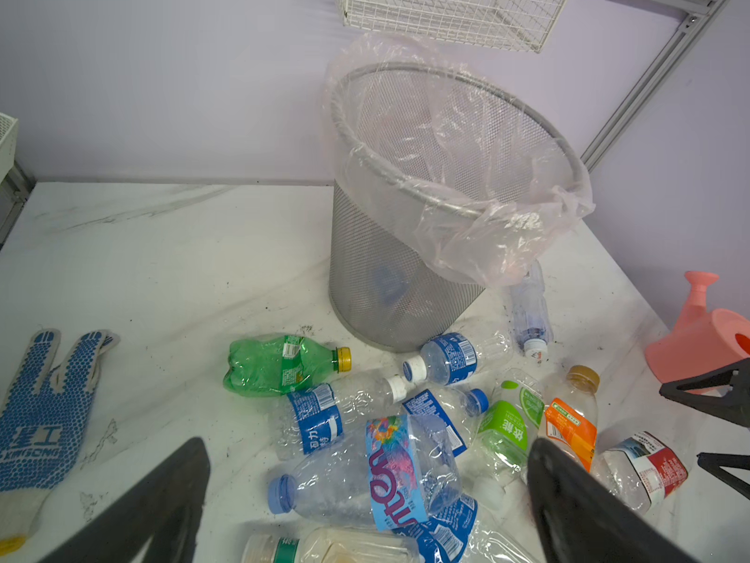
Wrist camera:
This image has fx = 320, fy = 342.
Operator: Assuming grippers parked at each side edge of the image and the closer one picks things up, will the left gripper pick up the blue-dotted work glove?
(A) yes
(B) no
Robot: A
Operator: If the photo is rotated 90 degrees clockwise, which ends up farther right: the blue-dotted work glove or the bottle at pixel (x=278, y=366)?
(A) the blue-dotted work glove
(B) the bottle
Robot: B
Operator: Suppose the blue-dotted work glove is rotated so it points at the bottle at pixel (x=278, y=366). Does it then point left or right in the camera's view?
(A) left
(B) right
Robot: B
